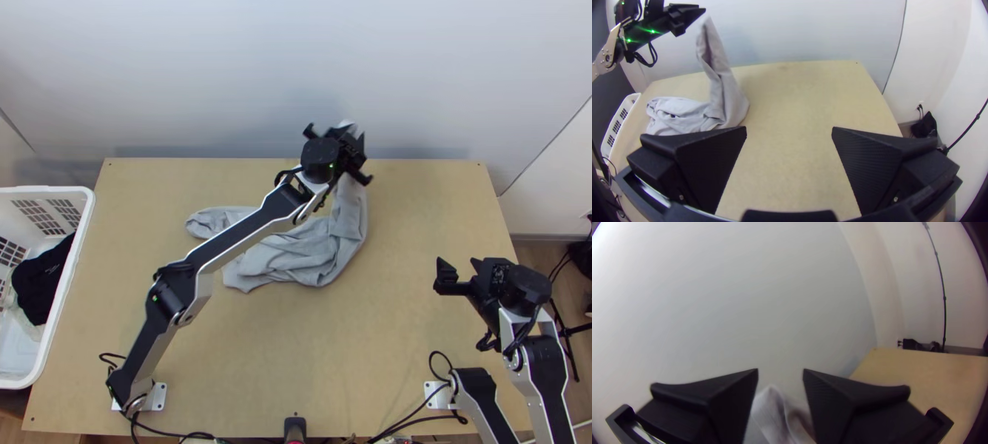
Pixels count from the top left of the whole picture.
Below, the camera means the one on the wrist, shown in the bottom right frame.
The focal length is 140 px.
Input: What depth does the camera see pixel column 687, row 325 at (mm)?
Output: 319
Input: Am I right that pixel column 845, row 295 is closer to the camera than pixel column 684, row 278, or not? Write 1 for yes and 0 for no.
Output: 0
Input: For this image, determine the depth of pixel column 826, row 330. In mm, please.
Output: 550
Input: How far does pixel column 783, row 231 lie from the point of view of this shot (mm)?
Output: 440
Input: Of pixel column 831, row 346 and pixel column 713, row 334, which has the smaller depth?
Output: pixel column 713, row 334
Input: how far is pixel column 687, row 325 from pixel column 684, row 278 in real life
In mm, please.
Output: 134
